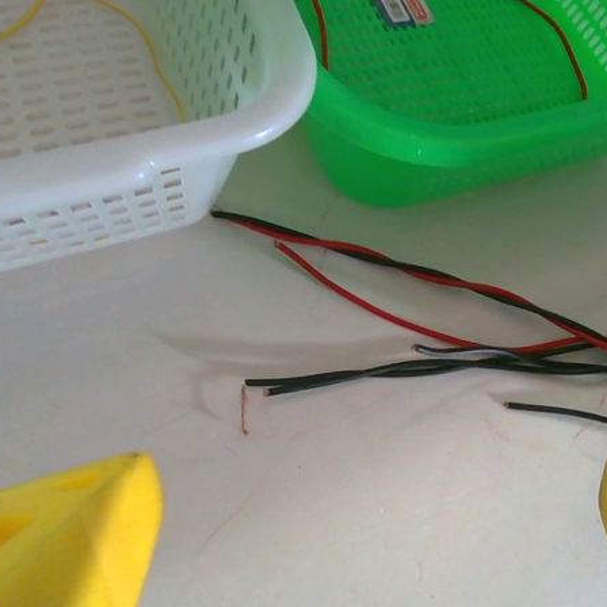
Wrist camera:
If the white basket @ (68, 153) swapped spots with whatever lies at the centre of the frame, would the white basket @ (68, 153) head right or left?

right

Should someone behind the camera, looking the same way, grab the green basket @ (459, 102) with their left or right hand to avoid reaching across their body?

right

